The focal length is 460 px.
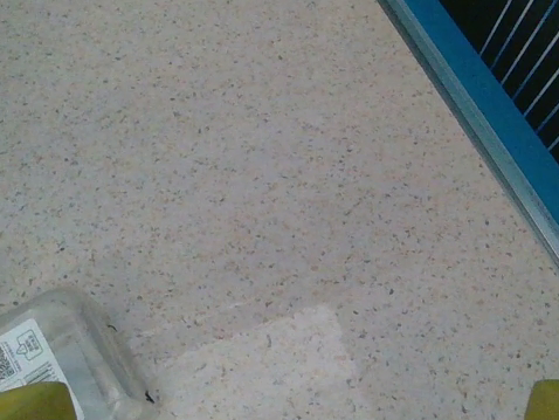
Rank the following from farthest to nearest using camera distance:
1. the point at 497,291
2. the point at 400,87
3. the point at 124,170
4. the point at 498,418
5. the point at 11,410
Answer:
the point at 400,87 → the point at 124,170 → the point at 497,291 → the point at 498,418 → the point at 11,410

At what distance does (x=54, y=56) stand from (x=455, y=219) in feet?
1.14

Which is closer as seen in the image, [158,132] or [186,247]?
[186,247]

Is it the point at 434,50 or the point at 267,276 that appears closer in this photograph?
the point at 267,276

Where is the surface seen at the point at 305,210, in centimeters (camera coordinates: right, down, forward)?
(1.9, 0.0, 32.6)

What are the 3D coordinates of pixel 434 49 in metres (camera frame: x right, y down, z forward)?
(0.144, -0.148, 0.427)

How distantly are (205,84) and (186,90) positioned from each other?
1.6 centimetres

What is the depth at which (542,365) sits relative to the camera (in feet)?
0.91

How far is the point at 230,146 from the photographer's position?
1.153 feet

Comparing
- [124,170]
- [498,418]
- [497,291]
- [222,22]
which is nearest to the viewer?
[498,418]

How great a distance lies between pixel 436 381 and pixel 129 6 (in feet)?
1.31

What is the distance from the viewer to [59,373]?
21.9 centimetres

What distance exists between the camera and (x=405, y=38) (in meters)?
0.43

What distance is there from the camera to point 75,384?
8.53 inches

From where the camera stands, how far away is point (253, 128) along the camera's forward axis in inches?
14.18

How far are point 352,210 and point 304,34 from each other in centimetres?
17.9

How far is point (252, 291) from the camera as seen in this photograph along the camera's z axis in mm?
296

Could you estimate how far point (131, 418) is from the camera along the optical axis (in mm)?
219

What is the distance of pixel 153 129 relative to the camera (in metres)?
0.36

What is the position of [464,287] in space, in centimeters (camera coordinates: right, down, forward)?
(12.4, 5.2, 30.0)

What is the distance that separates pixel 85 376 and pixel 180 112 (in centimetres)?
21.5

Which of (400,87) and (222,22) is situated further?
(222,22)

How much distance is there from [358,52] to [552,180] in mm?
192
